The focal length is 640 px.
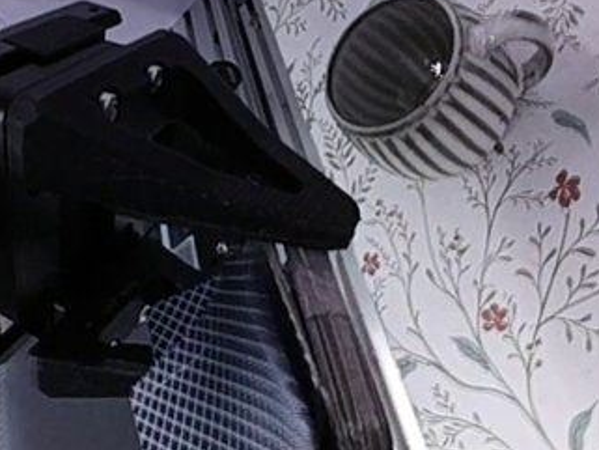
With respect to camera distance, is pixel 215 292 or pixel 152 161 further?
pixel 215 292

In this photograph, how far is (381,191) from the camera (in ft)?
1.31

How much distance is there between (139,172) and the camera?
0.13 metres

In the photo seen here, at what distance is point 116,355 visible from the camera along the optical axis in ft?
0.56

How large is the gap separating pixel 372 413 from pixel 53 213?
0.324ft

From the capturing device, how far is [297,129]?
0.47m

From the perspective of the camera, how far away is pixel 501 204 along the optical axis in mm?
339

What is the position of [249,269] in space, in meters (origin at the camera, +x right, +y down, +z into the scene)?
(-0.012, 0.011, 0.155)

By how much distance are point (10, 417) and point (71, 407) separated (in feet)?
0.50

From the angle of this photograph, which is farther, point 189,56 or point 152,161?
point 189,56

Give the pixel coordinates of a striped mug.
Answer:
(431, 90)

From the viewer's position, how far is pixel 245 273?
15.8cm

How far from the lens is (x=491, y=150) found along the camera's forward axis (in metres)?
0.33

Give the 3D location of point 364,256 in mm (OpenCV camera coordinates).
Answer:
(40, 20, 394)

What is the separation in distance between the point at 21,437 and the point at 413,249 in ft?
1.68

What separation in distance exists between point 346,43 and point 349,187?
0.10 meters

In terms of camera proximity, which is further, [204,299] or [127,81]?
[204,299]

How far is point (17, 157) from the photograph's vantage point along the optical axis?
130 mm
